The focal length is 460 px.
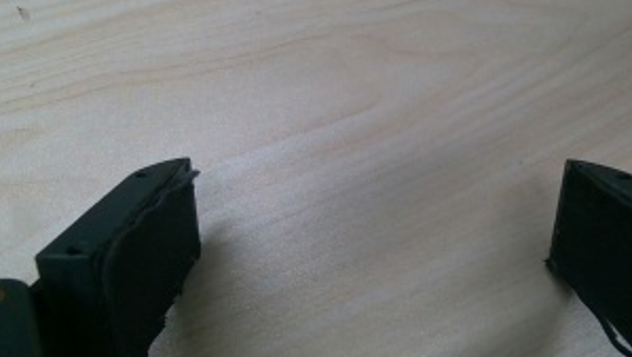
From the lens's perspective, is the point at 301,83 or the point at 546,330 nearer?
the point at 546,330

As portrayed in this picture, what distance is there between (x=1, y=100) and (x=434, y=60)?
4.67 inches

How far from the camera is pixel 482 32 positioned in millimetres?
130

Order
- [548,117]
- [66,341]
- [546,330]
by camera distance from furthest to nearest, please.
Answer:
[548,117]
[546,330]
[66,341]

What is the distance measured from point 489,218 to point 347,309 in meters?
0.04

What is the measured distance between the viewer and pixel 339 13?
5.35 inches

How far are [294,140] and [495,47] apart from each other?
0.06 m

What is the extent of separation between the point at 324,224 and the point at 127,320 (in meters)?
0.05

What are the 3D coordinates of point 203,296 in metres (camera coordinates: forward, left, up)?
(0.101, 0.024, -0.025)

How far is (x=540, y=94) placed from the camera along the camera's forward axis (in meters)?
0.12

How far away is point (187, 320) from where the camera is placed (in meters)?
0.10

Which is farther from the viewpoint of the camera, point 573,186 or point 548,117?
point 548,117

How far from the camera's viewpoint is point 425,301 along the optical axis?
98 millimetres

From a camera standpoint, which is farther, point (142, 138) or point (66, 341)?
point (142, 138)

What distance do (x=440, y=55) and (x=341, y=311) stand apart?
75 mm

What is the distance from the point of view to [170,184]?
0.08m

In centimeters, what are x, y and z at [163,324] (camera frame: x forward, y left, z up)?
(7.6, 2.5, -2.4)

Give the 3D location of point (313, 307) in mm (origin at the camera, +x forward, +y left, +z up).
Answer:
(98, 0, -27)

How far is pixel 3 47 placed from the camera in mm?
135

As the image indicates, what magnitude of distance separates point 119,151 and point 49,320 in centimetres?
6.3

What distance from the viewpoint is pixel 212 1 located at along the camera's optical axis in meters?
0.14

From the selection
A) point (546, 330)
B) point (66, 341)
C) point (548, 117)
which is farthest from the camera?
point (548, 117)

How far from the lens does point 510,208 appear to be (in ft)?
0.35
